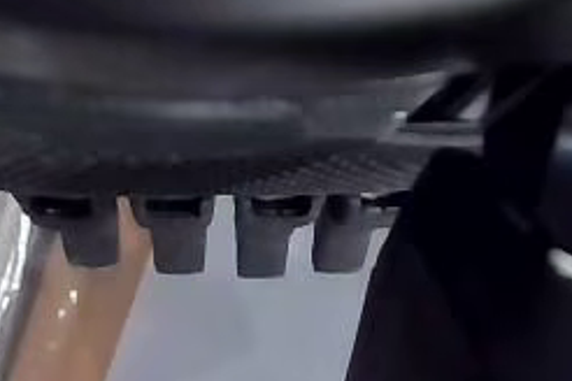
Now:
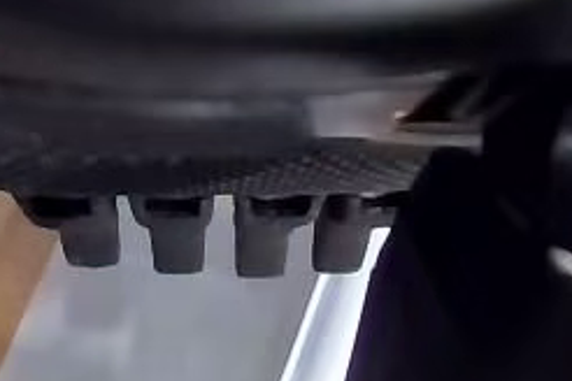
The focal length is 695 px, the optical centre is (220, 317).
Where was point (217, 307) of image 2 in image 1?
hidden
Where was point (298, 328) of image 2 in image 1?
hidden
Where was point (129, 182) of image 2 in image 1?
on the gripper
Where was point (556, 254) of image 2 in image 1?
on the gripper
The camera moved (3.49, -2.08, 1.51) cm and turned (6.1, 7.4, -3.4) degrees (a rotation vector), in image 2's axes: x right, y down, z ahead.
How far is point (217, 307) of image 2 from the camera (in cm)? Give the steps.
Match in image 1: hidden, so can't triangulate
Depth by eye ~ 37.5 cm
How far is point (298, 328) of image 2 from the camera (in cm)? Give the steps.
Match in image 1: hidden, so can't triangulate
Depth by eye ~ 31.7 cm
